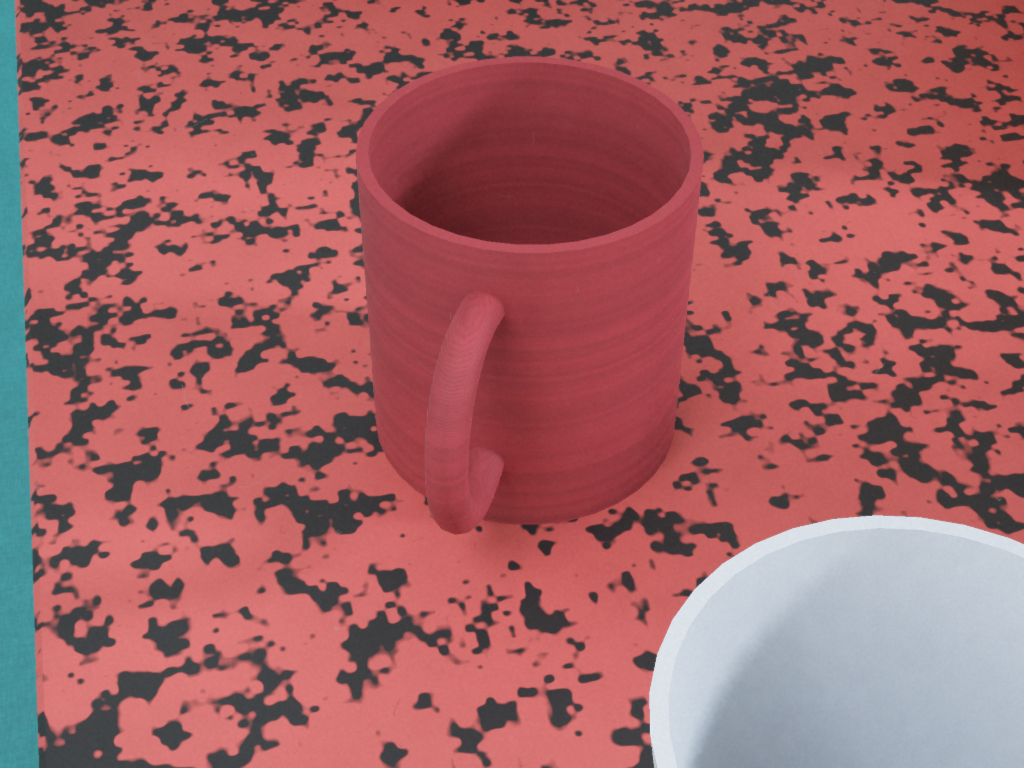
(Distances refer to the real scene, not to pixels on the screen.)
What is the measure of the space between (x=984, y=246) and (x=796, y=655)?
245 mm

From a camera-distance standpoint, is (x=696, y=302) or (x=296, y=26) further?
(x=296, y=26)

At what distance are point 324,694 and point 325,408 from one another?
9.8 centimetres

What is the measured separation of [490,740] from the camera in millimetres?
349

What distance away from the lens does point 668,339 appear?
0.380 m

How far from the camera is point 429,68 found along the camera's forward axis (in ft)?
1.852

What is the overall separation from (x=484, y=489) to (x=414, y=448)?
31 millimetres

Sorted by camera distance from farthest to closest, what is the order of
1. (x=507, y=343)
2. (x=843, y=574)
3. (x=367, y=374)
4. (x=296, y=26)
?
(x=296, y=26) → (x=367, y=374) → (x=507, y=343) → (x=843, y=574)

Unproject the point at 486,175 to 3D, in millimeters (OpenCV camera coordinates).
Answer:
(-7, -57, 419)

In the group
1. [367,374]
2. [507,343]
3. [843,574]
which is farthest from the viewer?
[367,374]

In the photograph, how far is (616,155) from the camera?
40.7cm

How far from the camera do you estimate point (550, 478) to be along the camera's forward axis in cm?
38.7

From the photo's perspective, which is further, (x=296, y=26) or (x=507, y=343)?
(x=296, y=26)

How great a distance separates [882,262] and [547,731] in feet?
0.676

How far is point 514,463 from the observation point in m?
0.383

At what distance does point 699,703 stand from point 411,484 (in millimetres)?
155

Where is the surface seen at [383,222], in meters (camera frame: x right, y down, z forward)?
(-0.030, -0.037, 0.354)

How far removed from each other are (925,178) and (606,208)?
0.149 metres

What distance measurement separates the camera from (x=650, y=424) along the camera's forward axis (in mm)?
394

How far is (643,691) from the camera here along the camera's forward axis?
36.0cm

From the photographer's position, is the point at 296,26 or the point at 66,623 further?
the point at 296,26

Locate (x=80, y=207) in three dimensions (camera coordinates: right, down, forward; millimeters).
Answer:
(-141, -58, 500)

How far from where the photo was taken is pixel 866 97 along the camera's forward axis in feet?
1.809
